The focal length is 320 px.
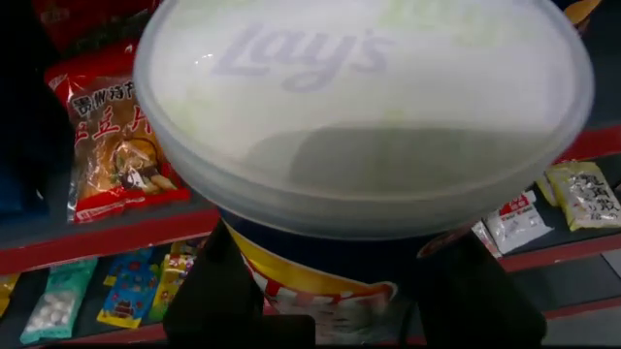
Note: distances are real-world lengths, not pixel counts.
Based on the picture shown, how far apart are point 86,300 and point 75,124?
0.595 meters

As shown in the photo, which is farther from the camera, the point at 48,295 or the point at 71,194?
the point at 48,295

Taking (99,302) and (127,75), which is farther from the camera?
(99,302)

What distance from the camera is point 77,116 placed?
47.5 cm

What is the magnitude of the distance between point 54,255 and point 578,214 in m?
1.065

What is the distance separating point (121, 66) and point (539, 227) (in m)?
0.927

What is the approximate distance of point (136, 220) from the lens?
1.445ft

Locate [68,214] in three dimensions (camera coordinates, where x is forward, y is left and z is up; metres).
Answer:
(0.471, 0.365, -0.054)

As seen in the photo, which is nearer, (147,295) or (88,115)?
(88,115)

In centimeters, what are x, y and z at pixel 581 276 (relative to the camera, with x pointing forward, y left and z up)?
(105.6, -91.3, -32.9)

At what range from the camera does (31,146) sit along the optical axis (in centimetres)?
57.2

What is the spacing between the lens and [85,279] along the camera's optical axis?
86.0 centimetres

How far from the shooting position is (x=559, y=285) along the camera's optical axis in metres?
1.051

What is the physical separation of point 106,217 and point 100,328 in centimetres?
51.7

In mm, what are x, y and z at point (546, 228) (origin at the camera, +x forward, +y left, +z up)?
(753, -568, -118)

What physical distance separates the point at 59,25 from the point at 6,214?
313mm

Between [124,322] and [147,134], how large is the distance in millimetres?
581

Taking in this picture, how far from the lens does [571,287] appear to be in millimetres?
1044

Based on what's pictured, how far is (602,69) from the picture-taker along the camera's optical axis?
0.474m

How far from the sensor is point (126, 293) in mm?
812

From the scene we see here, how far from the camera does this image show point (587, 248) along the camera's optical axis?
749mm
